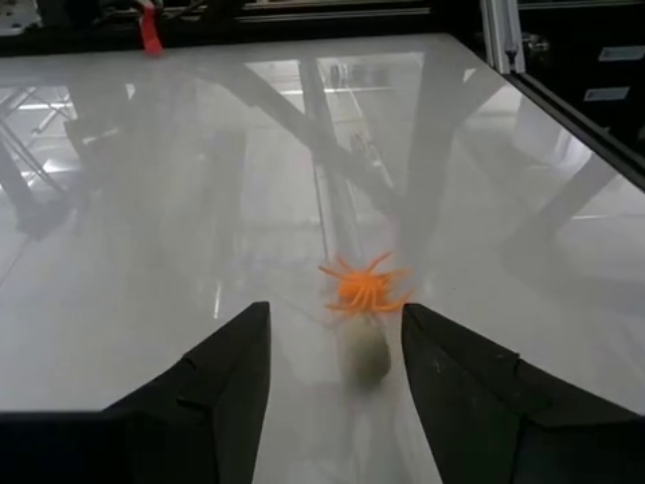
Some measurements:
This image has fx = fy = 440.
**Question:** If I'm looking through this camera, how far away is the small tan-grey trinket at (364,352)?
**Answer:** approx. 140 mm

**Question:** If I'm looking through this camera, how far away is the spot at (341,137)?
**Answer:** approx. 255 mm

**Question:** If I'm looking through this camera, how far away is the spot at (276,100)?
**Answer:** approx. 297 mm

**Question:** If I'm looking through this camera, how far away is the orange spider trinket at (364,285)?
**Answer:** approx. 163 mm

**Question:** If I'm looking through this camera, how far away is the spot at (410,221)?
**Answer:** approx. 194 mm

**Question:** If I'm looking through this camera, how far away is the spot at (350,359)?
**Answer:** approx. 138 mm

